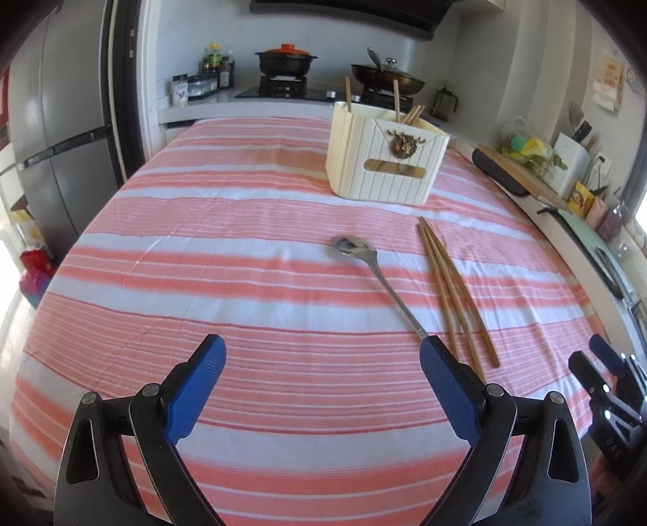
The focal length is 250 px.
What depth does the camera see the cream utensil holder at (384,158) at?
approximately 308 mm

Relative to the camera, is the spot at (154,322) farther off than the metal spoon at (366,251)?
no

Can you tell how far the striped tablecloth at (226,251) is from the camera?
approximately 247 mm

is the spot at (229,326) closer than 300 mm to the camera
yes

